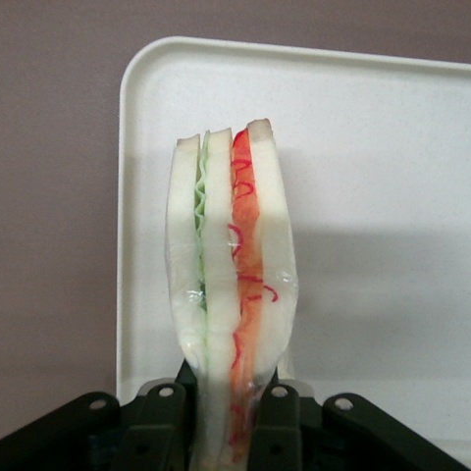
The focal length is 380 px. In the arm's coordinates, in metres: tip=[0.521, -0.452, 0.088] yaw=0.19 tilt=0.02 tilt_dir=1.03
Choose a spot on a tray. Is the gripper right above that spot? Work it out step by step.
Tray: at (417, 196)
Where the gripper would land: (234, 362)
Error right in the image ≈ 0.113 m
Error up in the image ≈ 0.067 m
Image right, in the arm's axes = (cos(yaw), sin(yaw)) = (cos(0.19), sin(0.19)) = (0.982, 0.189)
Image up, in the arm's axes = (-sin(yaw), cos(yaw)) = (-0.189, 0.982)
Move = error right × image right + error up × image up = 0.113 × (0.982, 0.189) + 0.067 × (-0.189, 0.982) = (0.098, 0.087) m
Goal = tip + move = (0.521, -0.452) + (0.098, 0.087) = (0.619, -0.365) m
Length of the move = √(0.098² + 0.087²) = 0.131 m
Lined up (within 0.02 m)? 0.131 ≥ 0.02, so no
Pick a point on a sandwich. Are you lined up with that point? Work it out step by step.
Sandwich: at (232, 255)
Where the gripper would land: (234, 362)
Error right in the image ≈ 0.002 m
Error up in the image ≈ 0.053 m
Image right, in the arm's axes = (cos(yaw), sin(yaw)) = (cos(0.19), sin(0.19)) = (0.982, 0.189)
Image up, in the arm's axes = (-sin(yaw), cos(yaw)) = (-0.189, 0.982)
Move = error right × image right + error up × image up = 0.002 × (0.982, 0.189) + 0.053 × (-0.189, 0.982) = (-0.008, 0.052) m
Goal = tip + move = (0.521, -0.452) + (-0.008, 0.052) = (0.513, -0.400) m
Length of the move = √((-0.008)² + 0.052²) = 0.053 m
Lined up (within 0.02 m)? 0.053 ≥ 0.02, so no
